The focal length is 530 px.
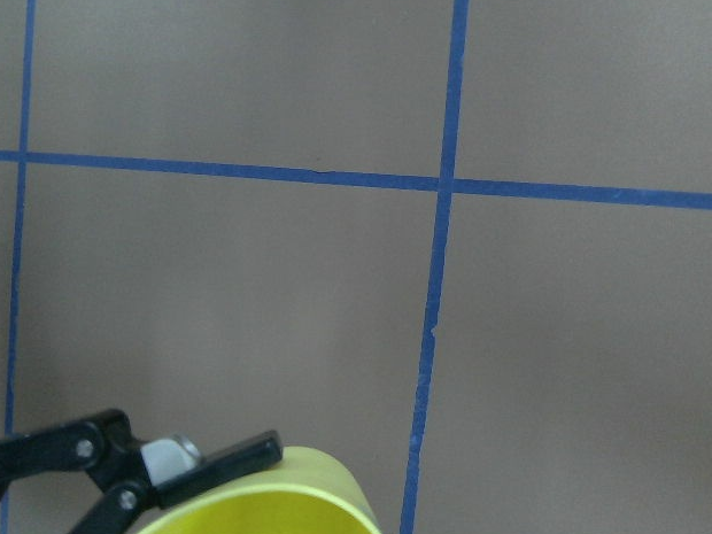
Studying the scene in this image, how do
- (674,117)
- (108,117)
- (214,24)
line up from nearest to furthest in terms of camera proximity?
(674,117) < (214,24) < (108,117)

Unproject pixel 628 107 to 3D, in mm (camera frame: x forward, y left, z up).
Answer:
(333, -172, 101)

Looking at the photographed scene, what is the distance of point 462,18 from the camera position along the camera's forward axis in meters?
0.363

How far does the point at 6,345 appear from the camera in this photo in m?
0.510

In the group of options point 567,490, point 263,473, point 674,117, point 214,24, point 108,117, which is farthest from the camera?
point 108,117

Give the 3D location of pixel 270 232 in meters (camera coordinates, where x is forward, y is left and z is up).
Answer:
(0.415, 0.067, 0.027)

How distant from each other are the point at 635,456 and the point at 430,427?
5.23 inches

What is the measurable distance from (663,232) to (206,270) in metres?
0.333

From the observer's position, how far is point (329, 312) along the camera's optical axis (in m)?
0.402

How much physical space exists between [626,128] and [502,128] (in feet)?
0.249

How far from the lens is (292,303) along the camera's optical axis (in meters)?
0.412

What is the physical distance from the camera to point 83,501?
0.489 metres

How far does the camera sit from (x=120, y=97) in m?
0.455

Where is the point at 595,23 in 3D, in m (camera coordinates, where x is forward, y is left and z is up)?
(0.337, -0.153, 0.156)

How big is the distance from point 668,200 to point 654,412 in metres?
0.134

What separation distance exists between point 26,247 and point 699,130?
1.809 feet

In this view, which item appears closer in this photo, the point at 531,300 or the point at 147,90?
the point at 531,300

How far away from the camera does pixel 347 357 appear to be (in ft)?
1.310

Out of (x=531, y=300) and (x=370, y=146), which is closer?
(x=531, y=300)

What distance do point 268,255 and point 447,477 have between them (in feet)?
0.694

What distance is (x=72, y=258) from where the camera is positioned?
0.479 metres

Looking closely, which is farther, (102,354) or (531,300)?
(102,354)

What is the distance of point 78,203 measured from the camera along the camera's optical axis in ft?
1.557
